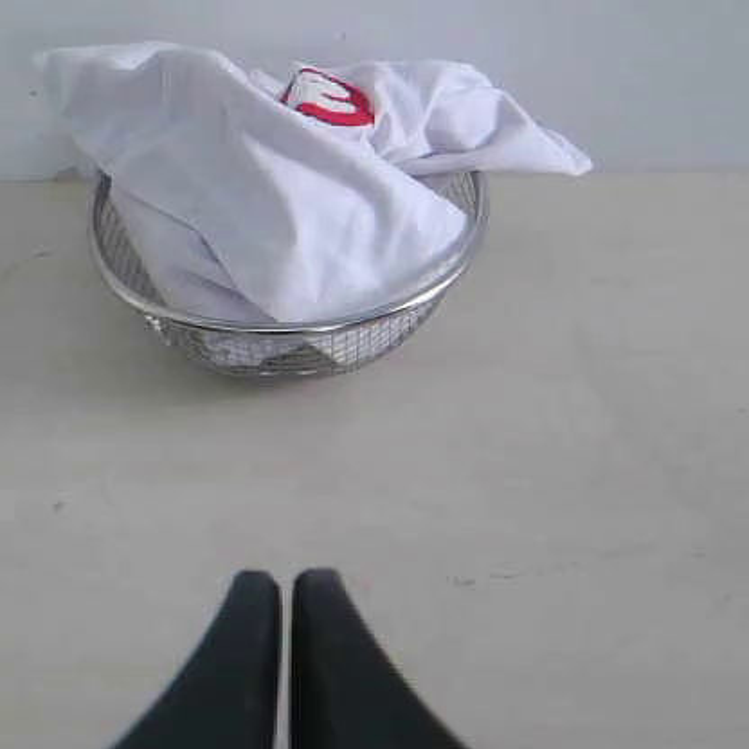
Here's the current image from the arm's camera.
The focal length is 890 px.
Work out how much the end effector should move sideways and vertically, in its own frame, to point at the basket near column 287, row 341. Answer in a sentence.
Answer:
The alignment correction needed for the basket near column 287, row 341 in the gripper's own frame is 0.1 in to the left and 1.6 in down.
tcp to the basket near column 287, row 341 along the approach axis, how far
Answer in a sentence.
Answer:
Along the tool axis, the basket near column 287, row 341 sits beyond the tool tip by 10.5 in.
